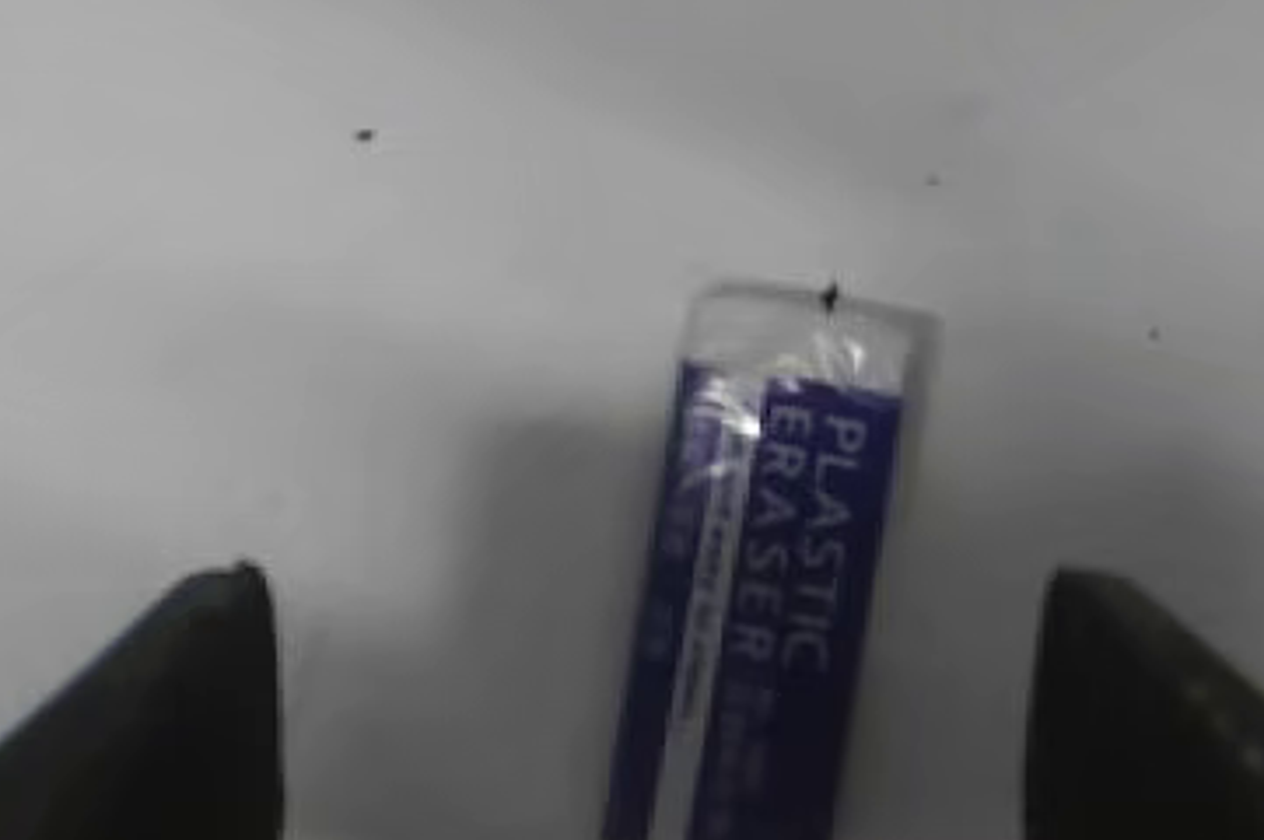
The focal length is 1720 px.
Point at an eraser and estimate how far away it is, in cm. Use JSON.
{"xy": [793, 376], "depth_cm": 15.5}
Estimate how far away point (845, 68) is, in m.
0.162
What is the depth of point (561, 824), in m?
0.159
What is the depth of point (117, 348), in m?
0.164
